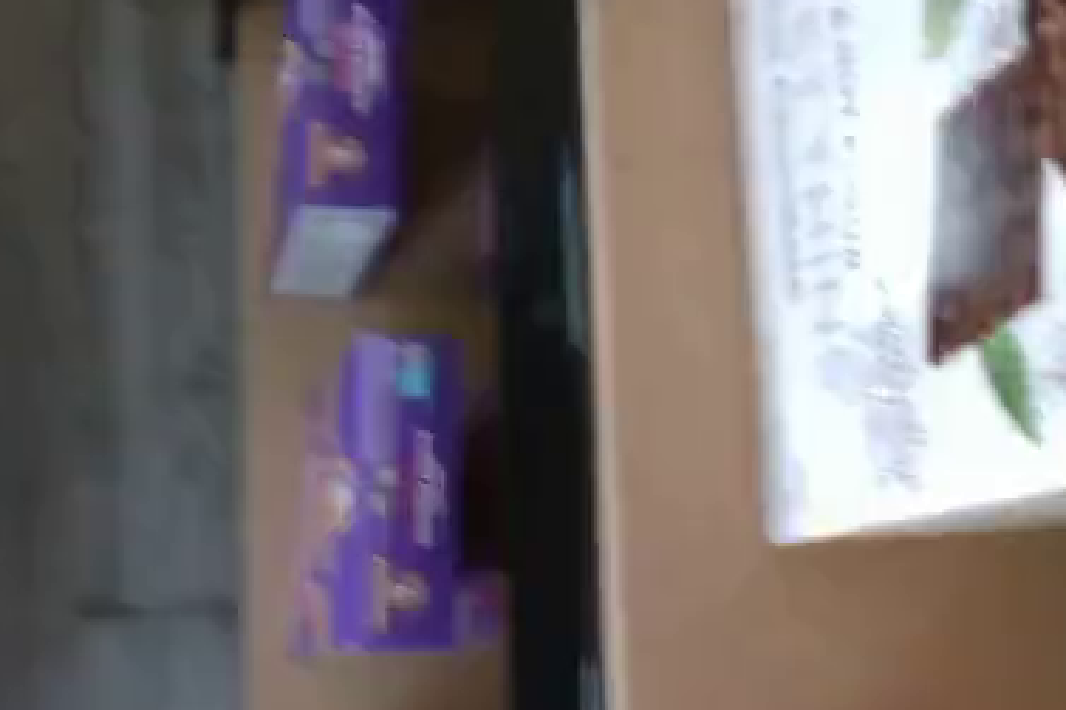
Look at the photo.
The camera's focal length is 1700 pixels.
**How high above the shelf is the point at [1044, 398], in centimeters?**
It's 9.6 centimeters up.

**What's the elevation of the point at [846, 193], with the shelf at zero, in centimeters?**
It's 4.6 centimeters up.

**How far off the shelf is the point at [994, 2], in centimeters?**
It's 9.5 centimeters up.

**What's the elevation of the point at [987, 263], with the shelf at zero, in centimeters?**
It's 8.7 centimeters up.

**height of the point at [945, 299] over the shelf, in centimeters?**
Its height is 7.4 centimeters.

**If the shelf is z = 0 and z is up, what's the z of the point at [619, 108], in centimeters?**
It's 0.0 centimeters up.

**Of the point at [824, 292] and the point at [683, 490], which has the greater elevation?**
The point at [824, 292] is higher.

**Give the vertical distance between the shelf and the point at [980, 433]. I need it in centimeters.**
It's 7.8 centimeters up.

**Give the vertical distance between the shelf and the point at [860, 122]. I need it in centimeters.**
Its height is 5.3 centimeters.

